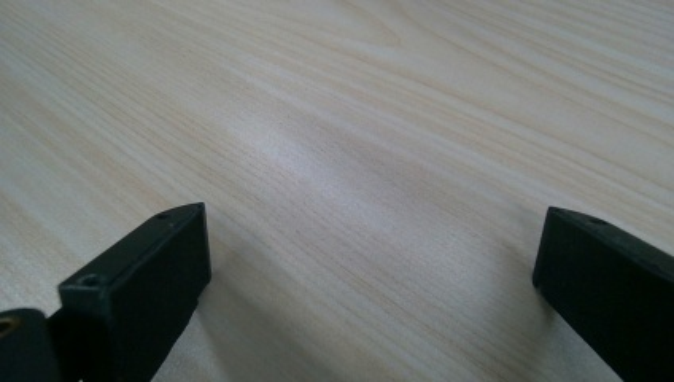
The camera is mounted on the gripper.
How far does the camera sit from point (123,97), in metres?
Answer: The camera is 0.128 metres from point (123,97).
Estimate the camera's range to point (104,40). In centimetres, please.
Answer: 14.2 centimetres from the camera.
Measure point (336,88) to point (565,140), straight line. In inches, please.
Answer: About 3.3 inches apart.
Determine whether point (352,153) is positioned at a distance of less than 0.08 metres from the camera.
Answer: no
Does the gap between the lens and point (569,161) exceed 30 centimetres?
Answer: no
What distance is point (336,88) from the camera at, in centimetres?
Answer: Point (336,88) sits about 13.0 centimetres away.
